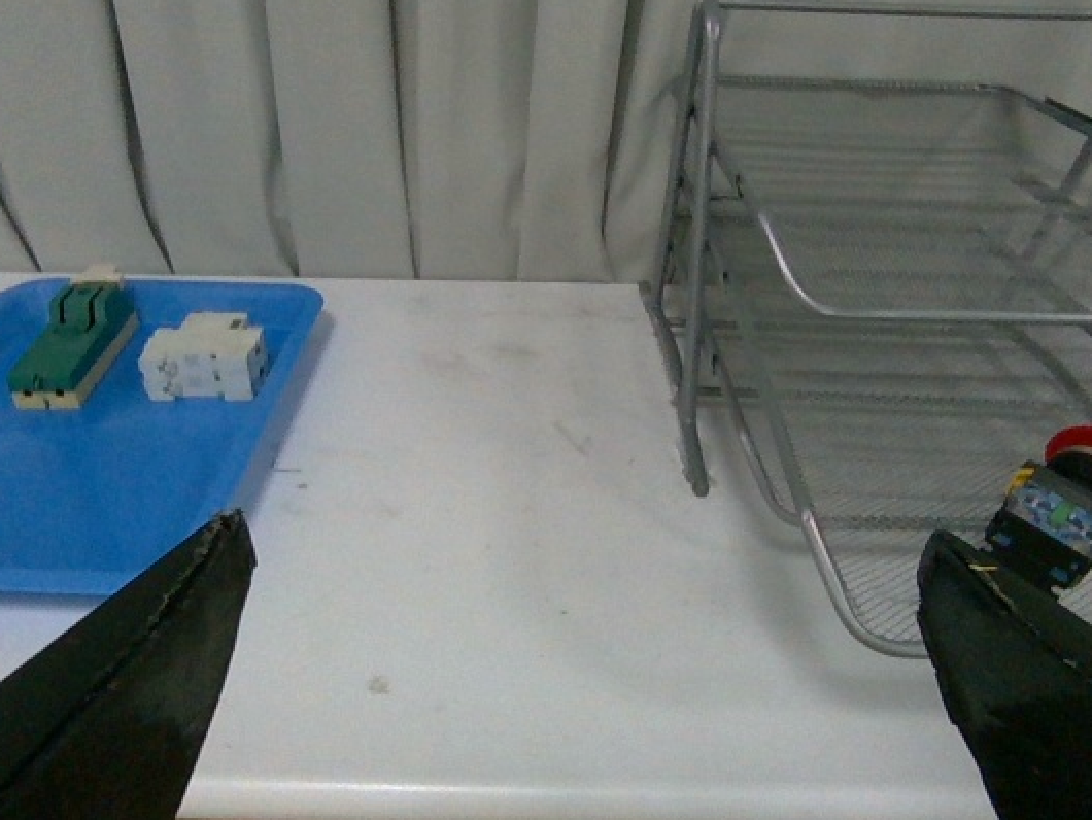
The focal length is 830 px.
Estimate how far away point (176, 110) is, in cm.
66.0
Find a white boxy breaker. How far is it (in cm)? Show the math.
Location: (205, 361)
Opposite edges: (141, 356), (266, 356)
Apparent size = 266 - 141 = 125 px
Actual size ≈ 8.4 cm
Distance from the camera = focal length * actual size / apparent size = 830 * 8.4 / 125 = 55.8 cm
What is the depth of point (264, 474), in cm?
51.3
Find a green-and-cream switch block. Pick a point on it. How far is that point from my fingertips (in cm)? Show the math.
Where the fingertips would meet: pixel (567, 523), depth ≈ 10.2 cm
Green-and-cream switch block: pixel (71, 353), depth ≈ 57.8 cm
Ahead = object depth - fingertip depth = 57.8 - 10.2 = 47.6 cm
Right of the fingertips ≈ -30.9 cm
Down from the fingertips ≈ -1.9 cm
Total distance = sqrt(ahead^2 + right^2 + down^2) = sqrt(47.6^2 + (-30.9)^2 + (-1.9)^2) = 56.8 cm
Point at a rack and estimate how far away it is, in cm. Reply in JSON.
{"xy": [961, 421], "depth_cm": 57.0}
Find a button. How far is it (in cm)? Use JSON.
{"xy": [1068, 516], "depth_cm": 31.2}
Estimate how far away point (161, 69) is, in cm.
64.1
